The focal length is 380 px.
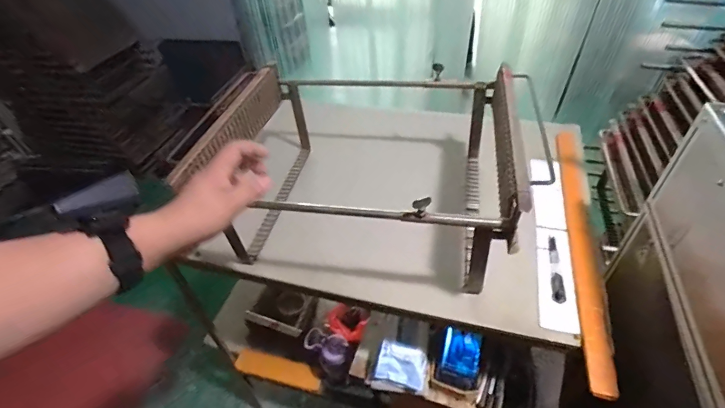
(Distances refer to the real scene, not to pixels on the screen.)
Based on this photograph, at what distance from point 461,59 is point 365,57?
42.5 cm

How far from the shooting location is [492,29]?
1.534 meters

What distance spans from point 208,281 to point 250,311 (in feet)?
1.520

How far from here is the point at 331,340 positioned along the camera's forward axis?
897 millimetres

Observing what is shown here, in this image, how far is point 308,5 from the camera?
65.88 inches

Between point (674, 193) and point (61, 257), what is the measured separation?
0.743 m

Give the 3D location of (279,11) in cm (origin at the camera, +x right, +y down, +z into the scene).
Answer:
(-36.5, -85.1, 168.9)

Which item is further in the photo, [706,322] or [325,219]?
[325,219]

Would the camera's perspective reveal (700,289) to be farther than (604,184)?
No

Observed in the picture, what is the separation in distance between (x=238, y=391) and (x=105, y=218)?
109.0 centimetres

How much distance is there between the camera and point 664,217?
0.565 meters

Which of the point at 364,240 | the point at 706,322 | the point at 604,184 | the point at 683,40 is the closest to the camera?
the point at 706,322

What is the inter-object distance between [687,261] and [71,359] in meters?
1.813

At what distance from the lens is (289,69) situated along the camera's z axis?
1.866 metres

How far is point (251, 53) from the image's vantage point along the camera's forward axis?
1716 millimetres

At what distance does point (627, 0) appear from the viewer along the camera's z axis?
1357 mm

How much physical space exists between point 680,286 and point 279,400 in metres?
1.110

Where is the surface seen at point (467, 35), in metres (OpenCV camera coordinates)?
(0.418, -0.669, 1.520)

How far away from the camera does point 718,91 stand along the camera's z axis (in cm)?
81.7

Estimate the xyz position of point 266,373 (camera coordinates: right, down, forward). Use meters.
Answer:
(-0.257, 0.452, 1.018)

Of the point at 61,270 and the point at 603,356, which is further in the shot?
the point at 603,356

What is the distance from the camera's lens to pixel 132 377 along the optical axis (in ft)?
4.488

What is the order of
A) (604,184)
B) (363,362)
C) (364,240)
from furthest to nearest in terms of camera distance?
(604,184) > (363,362) > (364,240)
